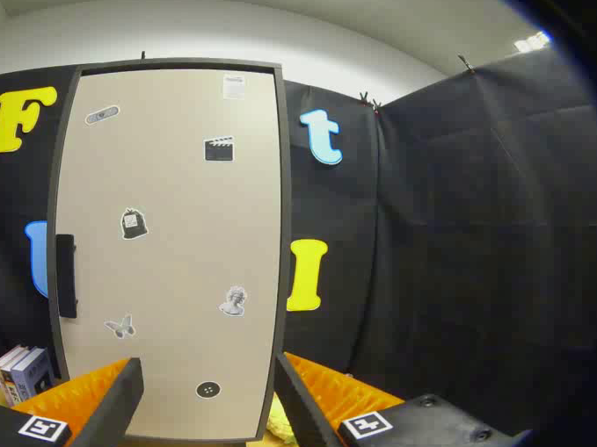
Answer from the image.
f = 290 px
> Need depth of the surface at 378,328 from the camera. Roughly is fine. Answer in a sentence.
I'd say 42 inches.
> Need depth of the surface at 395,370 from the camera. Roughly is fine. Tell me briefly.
Around 37 inches.
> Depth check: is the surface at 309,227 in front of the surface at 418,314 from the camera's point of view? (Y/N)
N
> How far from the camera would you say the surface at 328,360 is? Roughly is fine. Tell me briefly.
Estimated at 45 inches.
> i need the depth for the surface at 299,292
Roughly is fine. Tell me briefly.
Around 43 inches.
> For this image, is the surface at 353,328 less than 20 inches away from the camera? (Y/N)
N
